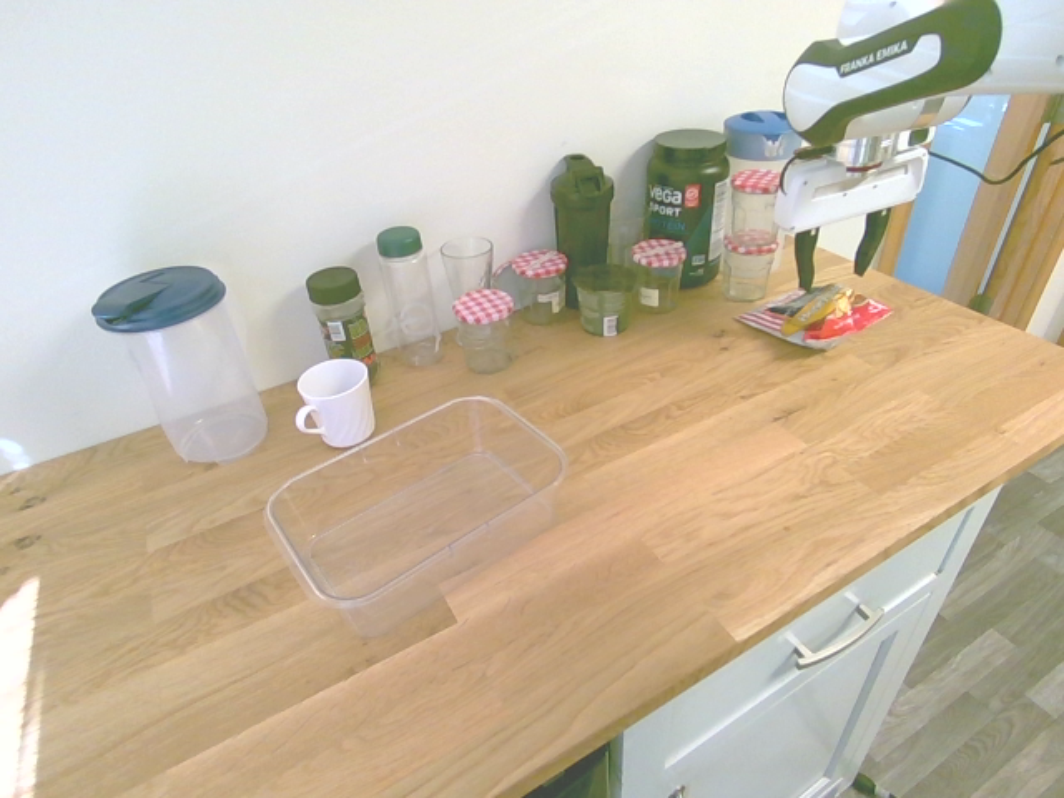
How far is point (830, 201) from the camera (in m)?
0.805
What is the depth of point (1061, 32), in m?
0.438
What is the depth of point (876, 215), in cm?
84.8
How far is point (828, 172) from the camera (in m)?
0.779
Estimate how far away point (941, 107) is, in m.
0.642
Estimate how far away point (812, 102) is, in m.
0.640
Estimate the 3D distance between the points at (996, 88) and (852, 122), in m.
0.148
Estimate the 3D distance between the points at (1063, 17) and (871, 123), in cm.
21.5
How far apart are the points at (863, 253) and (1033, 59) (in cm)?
44.4
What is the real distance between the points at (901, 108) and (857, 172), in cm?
14.7
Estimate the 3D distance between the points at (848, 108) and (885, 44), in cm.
6.4
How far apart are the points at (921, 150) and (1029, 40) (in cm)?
36.4
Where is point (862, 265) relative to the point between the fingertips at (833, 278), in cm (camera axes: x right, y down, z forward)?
3.8, -1.8, -0.2
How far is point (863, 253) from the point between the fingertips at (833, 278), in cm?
4.8
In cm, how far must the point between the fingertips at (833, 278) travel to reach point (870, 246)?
5.8
